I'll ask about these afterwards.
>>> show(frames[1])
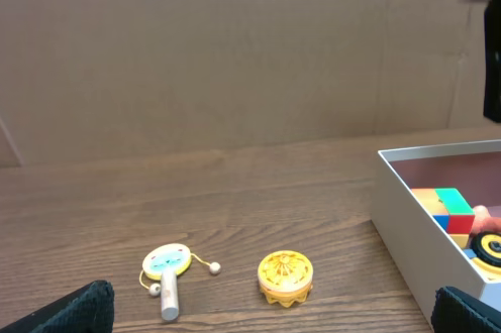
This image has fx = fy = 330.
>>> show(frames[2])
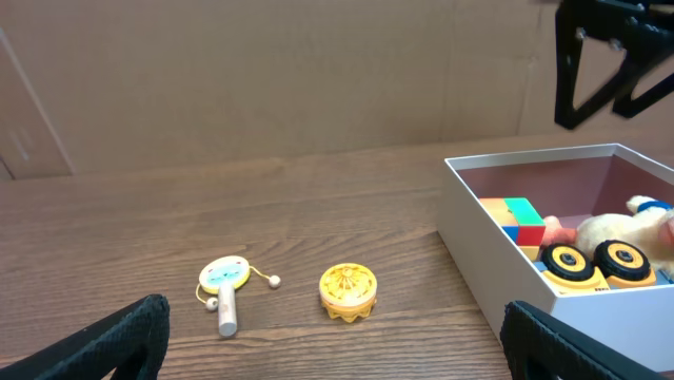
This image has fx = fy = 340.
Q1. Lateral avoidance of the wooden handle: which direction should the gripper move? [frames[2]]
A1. right

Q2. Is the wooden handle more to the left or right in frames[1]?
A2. left

